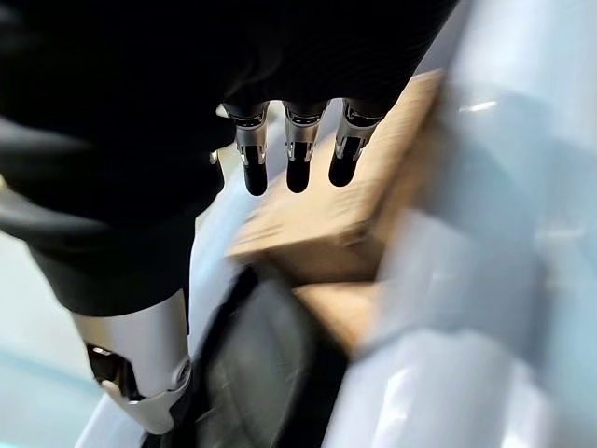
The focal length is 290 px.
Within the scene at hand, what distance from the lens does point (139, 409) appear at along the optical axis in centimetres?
8.9

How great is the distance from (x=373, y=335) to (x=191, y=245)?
13.8cm

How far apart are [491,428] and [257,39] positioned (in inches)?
6.65

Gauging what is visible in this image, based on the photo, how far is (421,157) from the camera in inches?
8.62

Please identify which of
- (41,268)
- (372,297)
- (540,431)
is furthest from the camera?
(372,297)

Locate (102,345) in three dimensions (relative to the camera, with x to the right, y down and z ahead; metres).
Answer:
(-0.048, 0.029, 0.078)

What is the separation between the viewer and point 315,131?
0.470ft

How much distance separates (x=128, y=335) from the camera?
77 millimetres

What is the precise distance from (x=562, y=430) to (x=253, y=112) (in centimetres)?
17.7

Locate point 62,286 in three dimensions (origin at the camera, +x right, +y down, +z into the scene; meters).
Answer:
(-0.050, 0.011, 0.067)

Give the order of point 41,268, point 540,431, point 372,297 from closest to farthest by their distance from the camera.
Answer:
point 41,268, point 540,431, point 372,297

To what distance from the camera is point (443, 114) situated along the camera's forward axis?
23.8cm

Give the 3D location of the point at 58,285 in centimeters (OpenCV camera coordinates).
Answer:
(-5.1, 1.1, 6.7)

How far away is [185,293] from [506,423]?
14.7 cm

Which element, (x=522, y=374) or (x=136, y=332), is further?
(x=522, y=374)

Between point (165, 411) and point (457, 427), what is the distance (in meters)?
0.13

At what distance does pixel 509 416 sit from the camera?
0.13 meters

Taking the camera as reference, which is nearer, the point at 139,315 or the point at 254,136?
the point at 139,315

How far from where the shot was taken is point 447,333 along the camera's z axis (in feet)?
0.51

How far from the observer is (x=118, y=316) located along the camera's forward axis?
0.07 m

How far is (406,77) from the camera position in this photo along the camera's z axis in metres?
0.08

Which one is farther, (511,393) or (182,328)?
(511,393)

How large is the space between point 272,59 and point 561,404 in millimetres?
170
